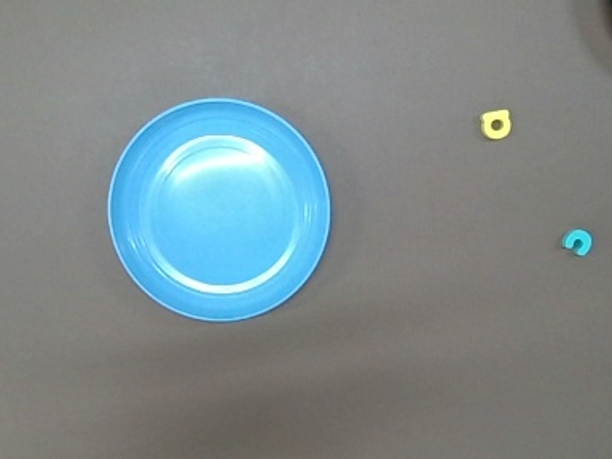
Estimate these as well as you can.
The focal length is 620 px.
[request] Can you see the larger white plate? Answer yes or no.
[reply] No.
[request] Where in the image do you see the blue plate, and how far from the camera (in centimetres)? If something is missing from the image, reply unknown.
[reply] 220,211, 56.4 centimeters
